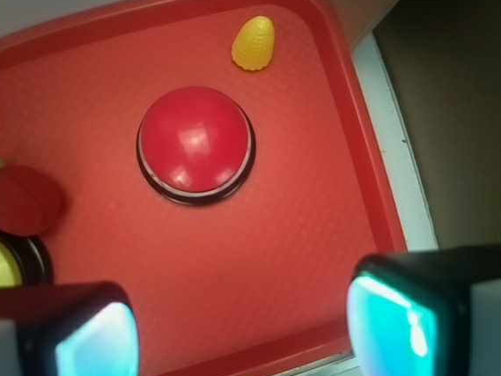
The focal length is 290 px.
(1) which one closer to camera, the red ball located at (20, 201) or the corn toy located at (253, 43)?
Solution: the red ball
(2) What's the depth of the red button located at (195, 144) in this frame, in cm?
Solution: approximately 18.1 centimetres
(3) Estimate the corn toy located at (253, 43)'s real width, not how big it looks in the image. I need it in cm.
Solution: approximately 2.8 centimetres
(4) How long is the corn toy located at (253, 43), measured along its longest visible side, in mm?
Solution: approximately 41 millimetres
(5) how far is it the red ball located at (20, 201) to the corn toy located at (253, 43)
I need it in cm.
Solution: approximately 18.2 centimetres
